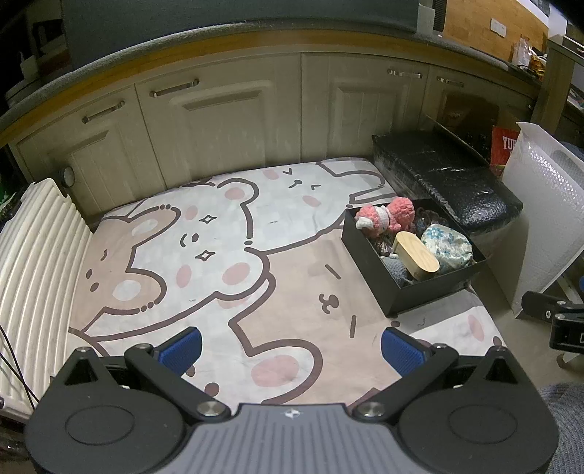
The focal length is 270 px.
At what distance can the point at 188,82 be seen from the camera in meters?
0.43

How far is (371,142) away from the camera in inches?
26.26

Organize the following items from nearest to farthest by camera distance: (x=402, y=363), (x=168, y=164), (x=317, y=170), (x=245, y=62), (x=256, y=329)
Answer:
(x=402, y=363) < (x=256, y=329) < (x=245, y=62) < (x=168, y=164) < (x=317, y=170)

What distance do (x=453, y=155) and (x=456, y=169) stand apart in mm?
68

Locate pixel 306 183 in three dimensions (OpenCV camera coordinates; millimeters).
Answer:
(34, -191, 612)

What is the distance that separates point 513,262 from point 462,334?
0.39m

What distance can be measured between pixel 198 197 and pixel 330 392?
49.2 centimetres

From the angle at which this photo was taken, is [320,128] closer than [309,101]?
No

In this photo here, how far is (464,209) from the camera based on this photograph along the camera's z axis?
0.45 meters

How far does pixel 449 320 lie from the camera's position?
14.69 inches

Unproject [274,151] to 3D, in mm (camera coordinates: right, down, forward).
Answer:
(-41, -281, 628)

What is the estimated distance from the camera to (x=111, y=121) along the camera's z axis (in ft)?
1.41

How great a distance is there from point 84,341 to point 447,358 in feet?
1.70

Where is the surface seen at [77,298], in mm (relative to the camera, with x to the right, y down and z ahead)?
(-438, 67, 429)

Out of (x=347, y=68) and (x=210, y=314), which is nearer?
(x=210, y=314)

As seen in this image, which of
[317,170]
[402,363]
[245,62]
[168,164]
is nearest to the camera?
[402,363]

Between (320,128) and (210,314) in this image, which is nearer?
(210,314)

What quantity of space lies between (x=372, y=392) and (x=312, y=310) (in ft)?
0.49

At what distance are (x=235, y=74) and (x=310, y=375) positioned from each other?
1.849ft

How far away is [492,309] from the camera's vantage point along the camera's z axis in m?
0.57

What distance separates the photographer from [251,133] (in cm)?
57.4

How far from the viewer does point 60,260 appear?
1.340 feet

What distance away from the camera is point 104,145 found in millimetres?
466
